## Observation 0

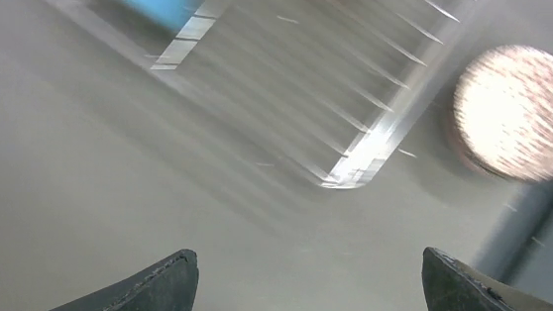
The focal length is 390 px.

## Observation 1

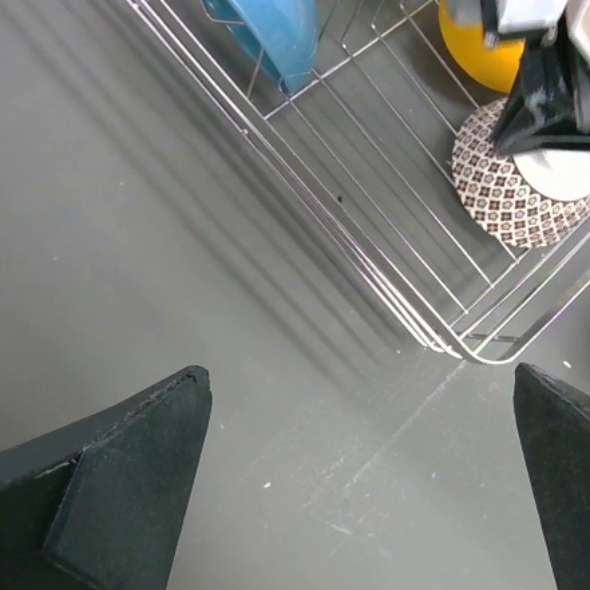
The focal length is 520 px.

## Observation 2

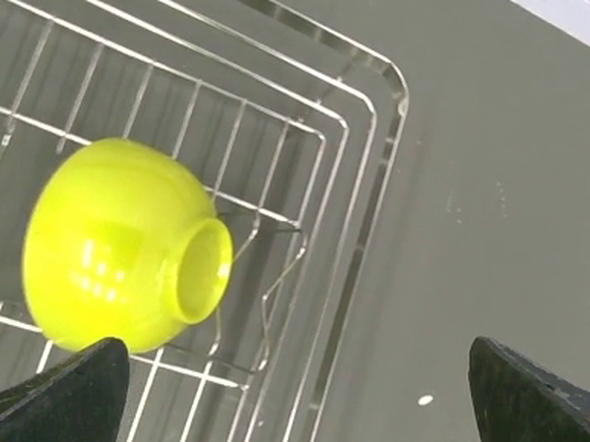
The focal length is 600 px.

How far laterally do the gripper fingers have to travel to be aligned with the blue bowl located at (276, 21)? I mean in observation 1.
Left: 47 mm.
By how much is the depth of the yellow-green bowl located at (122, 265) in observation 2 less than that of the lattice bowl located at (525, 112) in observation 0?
61 mm.
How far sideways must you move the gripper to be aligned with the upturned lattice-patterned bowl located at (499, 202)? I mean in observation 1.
Right: 97 mm.
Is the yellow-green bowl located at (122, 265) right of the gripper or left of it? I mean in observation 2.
Left.
